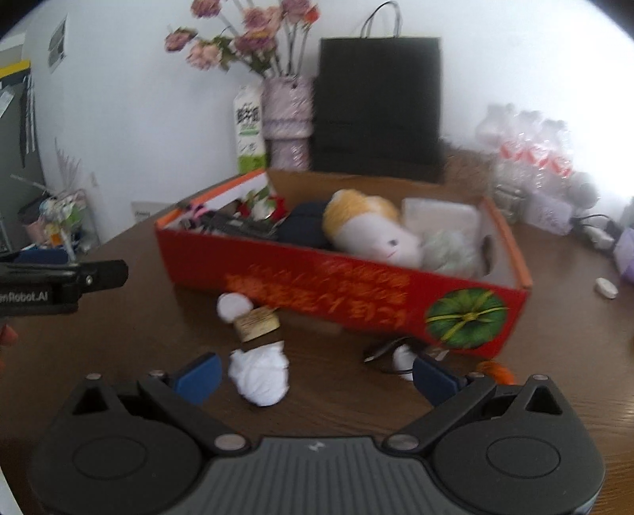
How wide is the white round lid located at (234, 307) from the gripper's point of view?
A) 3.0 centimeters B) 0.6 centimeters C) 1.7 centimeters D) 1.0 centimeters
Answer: A
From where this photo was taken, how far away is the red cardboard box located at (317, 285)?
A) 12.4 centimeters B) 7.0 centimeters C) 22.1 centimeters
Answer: C
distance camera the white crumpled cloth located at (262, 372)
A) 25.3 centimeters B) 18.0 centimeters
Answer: B
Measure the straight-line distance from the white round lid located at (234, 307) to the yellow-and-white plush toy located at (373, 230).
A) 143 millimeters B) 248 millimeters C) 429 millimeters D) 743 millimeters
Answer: A
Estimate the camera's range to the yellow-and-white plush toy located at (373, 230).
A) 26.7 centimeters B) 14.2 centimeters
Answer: A
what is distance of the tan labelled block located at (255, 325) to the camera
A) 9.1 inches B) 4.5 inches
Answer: A
